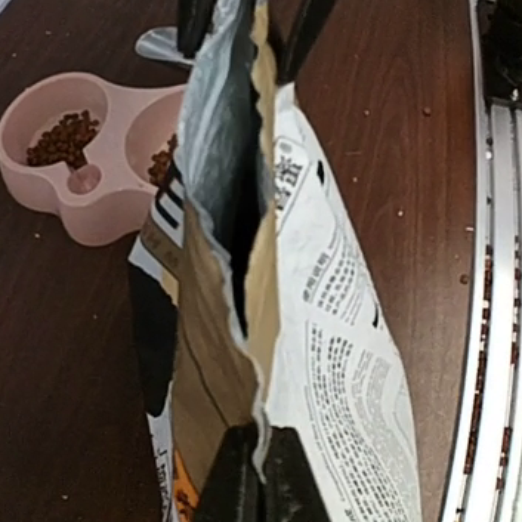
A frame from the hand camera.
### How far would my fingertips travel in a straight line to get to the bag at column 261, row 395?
0.018m.

